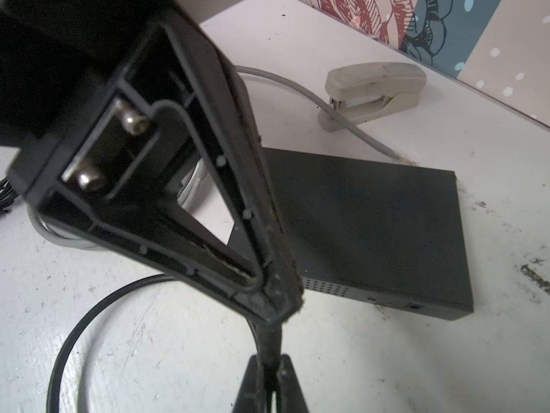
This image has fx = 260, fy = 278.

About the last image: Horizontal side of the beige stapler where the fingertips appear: left
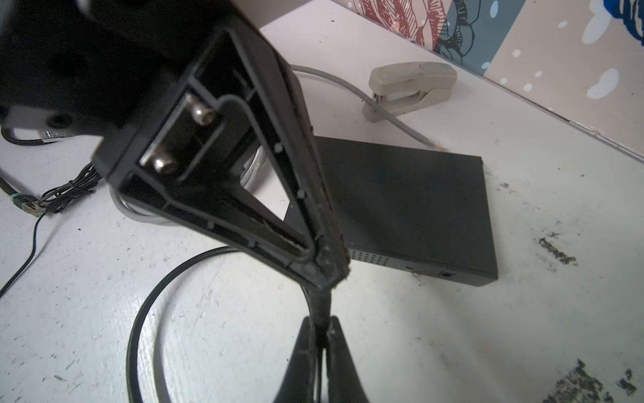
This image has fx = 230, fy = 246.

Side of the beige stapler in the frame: right.
